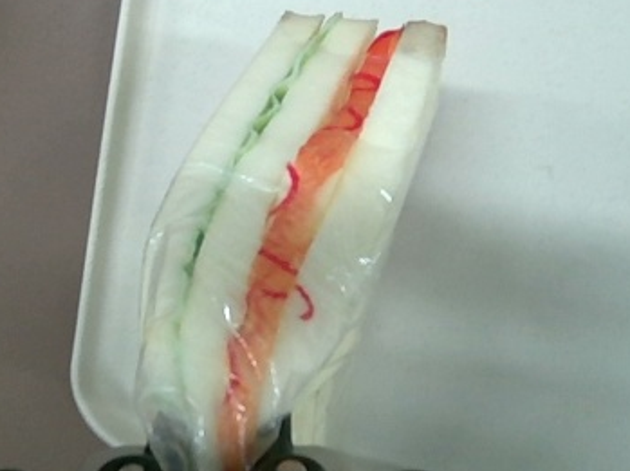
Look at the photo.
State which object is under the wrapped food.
The white tray is under the sandwich.

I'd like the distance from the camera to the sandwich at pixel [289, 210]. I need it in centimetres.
about 15.7 cm

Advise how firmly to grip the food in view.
Gently, to avoid squashing it.

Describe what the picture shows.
A sandwich with green and orange-red fillings, wrapped in clear plastic, is at the gripper over a white tray.

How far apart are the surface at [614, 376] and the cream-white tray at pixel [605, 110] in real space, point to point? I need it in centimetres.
about 9.9 cm

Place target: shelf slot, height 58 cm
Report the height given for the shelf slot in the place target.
58 cm

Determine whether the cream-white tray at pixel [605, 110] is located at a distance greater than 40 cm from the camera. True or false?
false

